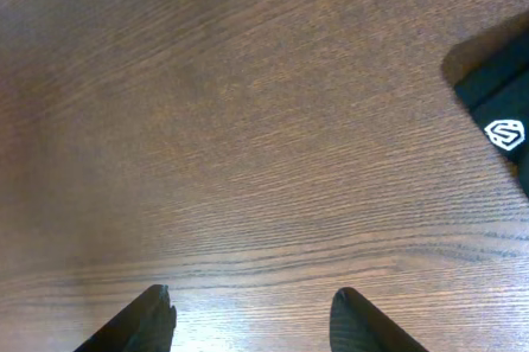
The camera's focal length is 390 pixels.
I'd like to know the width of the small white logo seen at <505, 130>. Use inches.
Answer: 0.6
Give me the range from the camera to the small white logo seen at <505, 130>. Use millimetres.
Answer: 188
